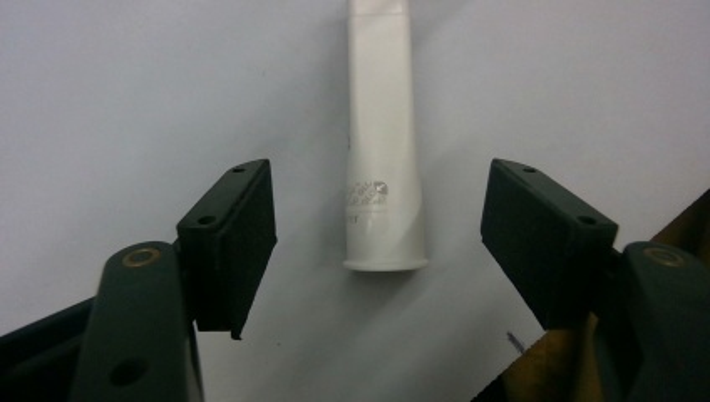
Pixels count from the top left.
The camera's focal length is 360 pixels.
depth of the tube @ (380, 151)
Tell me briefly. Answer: That's 106 mm.
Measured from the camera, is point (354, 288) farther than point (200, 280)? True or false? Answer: True
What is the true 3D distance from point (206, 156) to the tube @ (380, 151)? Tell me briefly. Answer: Best guess: 63 mm.
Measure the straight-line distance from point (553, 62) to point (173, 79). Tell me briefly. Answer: Straight line: 134 mm.
